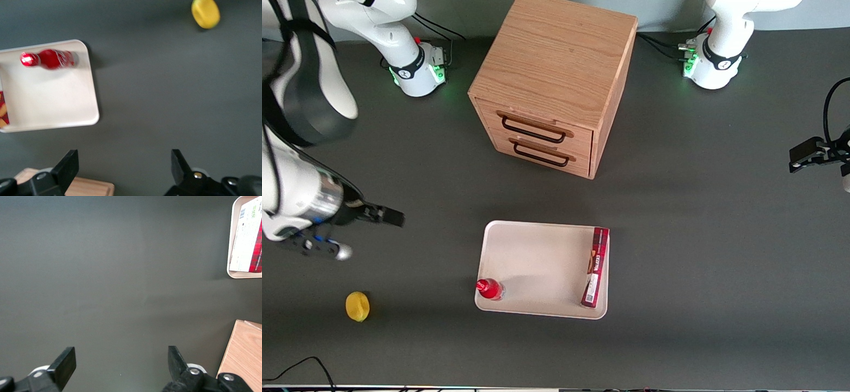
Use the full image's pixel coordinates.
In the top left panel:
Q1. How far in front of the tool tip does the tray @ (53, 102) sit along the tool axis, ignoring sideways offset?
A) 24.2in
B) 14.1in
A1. B

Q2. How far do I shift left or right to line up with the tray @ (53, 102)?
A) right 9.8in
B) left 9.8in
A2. B

